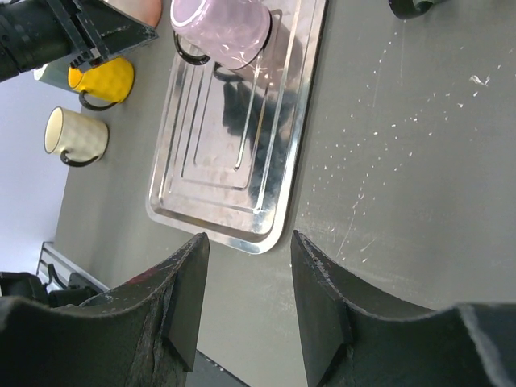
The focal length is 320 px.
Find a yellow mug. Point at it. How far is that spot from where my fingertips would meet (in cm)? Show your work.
Where the fingertips would meet: pixel (249, 239), depth: about 14.9 cm
Yellow mug: pixel (108, 82), depth: about 55.1 cm
Forward = object depth - fingertip depth = 55.1 - 14.9 = 40.2 cm
Right of the fingertips: about -25.9 cm
Down from the fingertips: about -22.0 cm
Total distance = sqrt(forward^2 + right^2 + down^2) = sqrt(40.2^2 + (-25.9)^2 + (-22.0)^2) = 52.6 cm
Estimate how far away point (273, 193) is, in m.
0.342
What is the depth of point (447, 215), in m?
0.236
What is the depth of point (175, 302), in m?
0.082
